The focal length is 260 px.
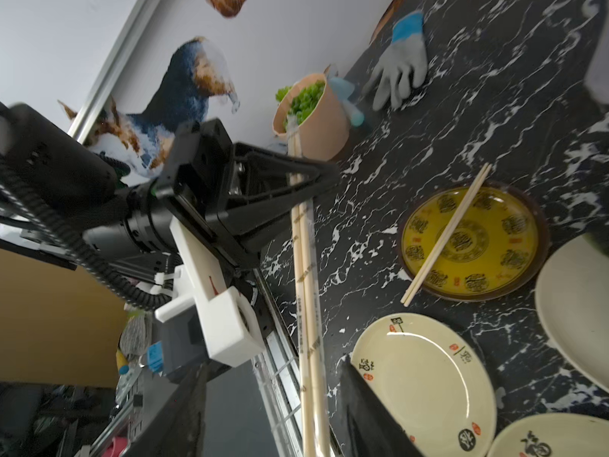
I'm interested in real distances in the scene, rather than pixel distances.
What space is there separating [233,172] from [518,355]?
324 mm

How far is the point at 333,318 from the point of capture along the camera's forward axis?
1.391 feet

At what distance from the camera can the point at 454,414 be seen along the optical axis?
287 millimetres

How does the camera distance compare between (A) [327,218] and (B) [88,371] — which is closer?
(A) [327,218]

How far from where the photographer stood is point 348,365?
8.5 cm

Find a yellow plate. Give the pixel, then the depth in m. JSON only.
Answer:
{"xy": [492, 253], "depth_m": 0.328}

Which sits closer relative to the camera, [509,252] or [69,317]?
[509,252]

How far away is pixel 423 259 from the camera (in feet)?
1.215

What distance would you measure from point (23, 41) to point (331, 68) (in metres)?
0.641

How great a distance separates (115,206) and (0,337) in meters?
1.055

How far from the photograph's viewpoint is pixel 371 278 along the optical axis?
41.1 cm

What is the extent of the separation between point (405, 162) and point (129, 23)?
556 mm

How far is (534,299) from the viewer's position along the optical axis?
280 millimetres

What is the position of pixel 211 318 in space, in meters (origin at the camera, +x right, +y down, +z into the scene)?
(-0.046, 0.041, 0.121)

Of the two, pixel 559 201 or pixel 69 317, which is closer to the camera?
pixel 559 201

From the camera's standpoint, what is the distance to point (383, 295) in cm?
39.0

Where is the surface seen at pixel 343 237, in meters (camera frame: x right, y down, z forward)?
(0.067, 0.016, 0.474)

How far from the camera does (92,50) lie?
0.447m
